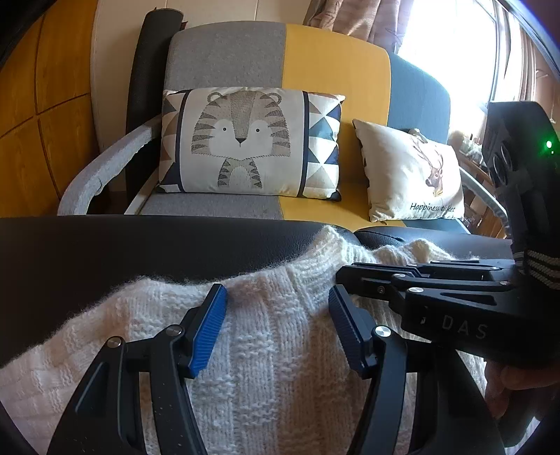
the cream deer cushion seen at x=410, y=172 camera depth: 527 millimetres
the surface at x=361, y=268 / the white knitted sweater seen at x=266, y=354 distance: 74 millimetres
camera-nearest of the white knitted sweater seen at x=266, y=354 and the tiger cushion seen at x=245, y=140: the white knitted sweater
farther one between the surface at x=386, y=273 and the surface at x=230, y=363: the surface at x=386, y=273
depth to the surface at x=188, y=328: 76 millimetres
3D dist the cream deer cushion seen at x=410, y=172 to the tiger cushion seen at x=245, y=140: 471 millimetres
